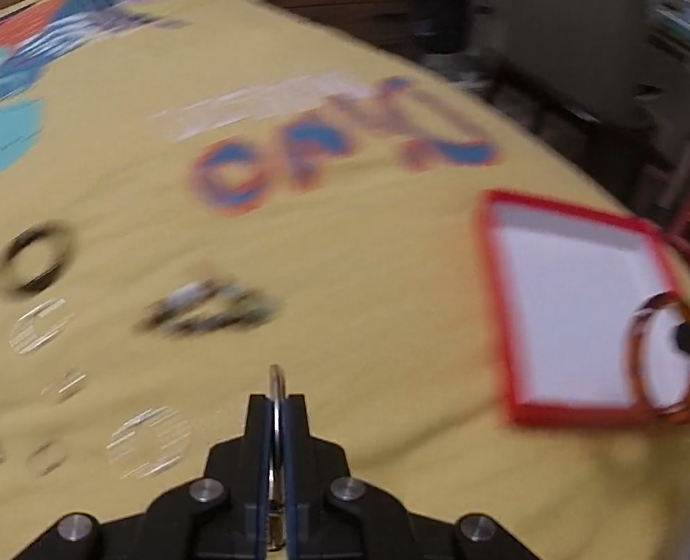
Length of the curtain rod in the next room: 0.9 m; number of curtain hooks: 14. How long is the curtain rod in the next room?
The curtain rod is 0.9 m long.
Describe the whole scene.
A yellow cloth with blue and orange lettering and other printed designs covers a surface, and the view is somewhat blurred. Clear, dark and patterned rings or bangles lie on the left, while a white tray with a red rim sits on the right with a brown ring by its edge. A black gripper at the bottom holds a thin item, and the background beyond the cloth is dark.
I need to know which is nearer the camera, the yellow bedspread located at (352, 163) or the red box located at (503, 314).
Of the yellow bedspread located at (352, 163) and the red box located at (503, 314), the one in front from the camera's view is the red box.
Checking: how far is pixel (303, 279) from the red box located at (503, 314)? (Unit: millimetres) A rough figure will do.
The vector from pixel (303, 279) to the red box located at (503, 314) has a length of 151 mm.
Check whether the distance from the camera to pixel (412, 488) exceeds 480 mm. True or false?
False.
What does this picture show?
A black gripper holds a thin ring-like object upright over a yellow printed cloth with several bangles and rings and a red-rimmed white tray on it.
